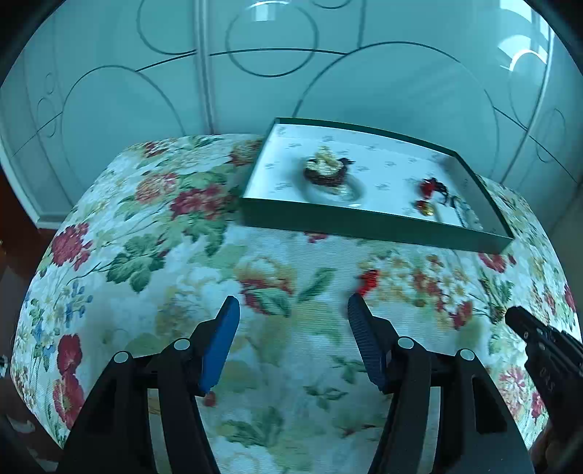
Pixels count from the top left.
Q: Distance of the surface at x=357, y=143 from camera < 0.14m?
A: No
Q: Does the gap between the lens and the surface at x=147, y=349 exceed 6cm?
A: Yes
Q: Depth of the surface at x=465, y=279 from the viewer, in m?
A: 0.185m
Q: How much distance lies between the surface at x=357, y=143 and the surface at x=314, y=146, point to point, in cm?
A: 7.6cm
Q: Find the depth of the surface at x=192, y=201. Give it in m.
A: 0.237m
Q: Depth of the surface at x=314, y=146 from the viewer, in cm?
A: 32.2cm
